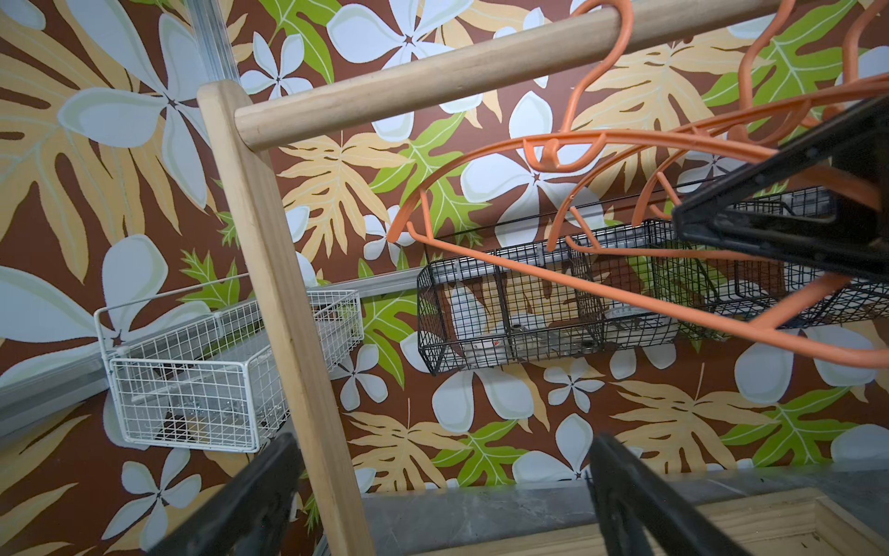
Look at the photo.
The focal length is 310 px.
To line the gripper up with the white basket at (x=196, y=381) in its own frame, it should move 24 centimetres left and 14 centimetres down.
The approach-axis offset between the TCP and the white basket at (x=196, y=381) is 17 centimetres.
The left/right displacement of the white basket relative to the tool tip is 24 centimetres left.
